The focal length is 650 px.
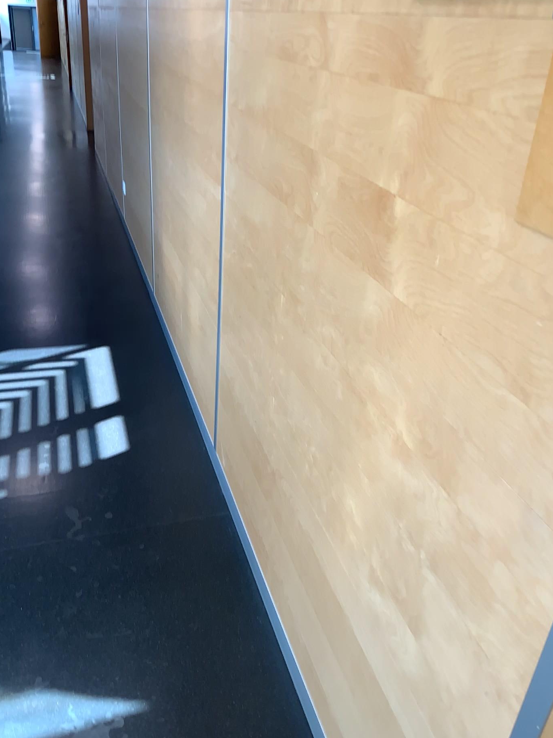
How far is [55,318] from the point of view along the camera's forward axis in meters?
3.59

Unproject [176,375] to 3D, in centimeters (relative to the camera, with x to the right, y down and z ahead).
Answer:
(-48, 3, 310)

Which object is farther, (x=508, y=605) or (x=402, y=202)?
(x=402, y=202)

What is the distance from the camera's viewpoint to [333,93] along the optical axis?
46.0 inches

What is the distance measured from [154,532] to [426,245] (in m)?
1.57

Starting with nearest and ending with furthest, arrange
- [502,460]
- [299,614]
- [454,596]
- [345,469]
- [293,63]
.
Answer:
1. [502,460]
2. [454,596]
3. [345,469]
4. [293,63]
5. [299,614]

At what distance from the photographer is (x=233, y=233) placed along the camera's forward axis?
77.3 inches

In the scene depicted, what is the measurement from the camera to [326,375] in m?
1.32

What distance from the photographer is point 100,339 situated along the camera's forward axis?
3.40m

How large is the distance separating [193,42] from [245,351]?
1135 mm

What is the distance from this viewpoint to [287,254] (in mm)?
1482

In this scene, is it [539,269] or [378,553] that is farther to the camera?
[378,553]

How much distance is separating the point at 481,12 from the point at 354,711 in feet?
4.12

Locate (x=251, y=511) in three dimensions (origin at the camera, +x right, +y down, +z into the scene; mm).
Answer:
(-76, 432, 1977)

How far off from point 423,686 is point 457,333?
1.88ft

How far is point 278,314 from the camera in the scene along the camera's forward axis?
5.20 feet

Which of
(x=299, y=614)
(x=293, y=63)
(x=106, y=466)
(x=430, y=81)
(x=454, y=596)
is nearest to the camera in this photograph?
(x=430, y=81)

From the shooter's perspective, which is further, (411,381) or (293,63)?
(293,63)

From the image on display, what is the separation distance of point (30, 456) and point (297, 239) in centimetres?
157

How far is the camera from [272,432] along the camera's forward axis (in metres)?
1.71

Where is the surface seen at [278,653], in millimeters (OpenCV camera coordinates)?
(6, 776, 1783)

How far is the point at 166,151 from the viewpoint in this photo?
3039 mm

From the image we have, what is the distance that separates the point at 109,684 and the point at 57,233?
149 inches
